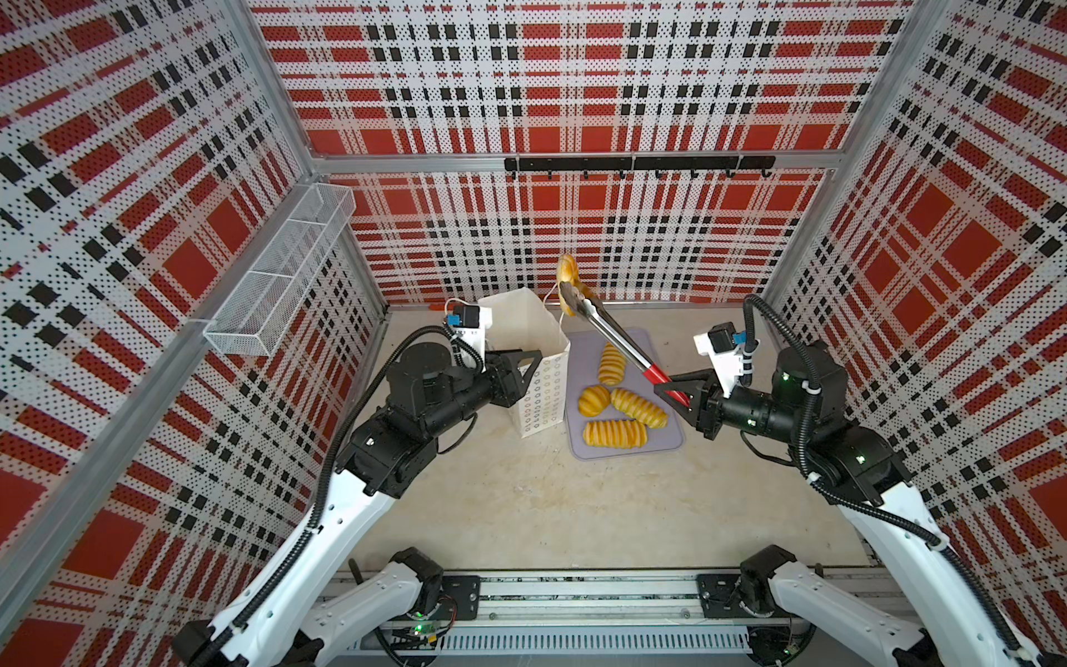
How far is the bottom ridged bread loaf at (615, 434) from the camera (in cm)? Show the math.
Actual span ≈ 14.9 cm
Opposite edges: (582, 434), (648, 434)
Apparent span = 648 - 582 = 66 px
Focal length ≈ 410 px
Depth = focal length × actual span / apparent span = 410 × 14.9 / 66 = 92.6 cm
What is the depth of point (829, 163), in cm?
91.2
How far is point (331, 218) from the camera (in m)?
0.82
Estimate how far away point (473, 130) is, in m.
0.88
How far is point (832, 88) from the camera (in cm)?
81.5
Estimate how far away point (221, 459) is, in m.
0.68
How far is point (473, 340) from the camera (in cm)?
55.9
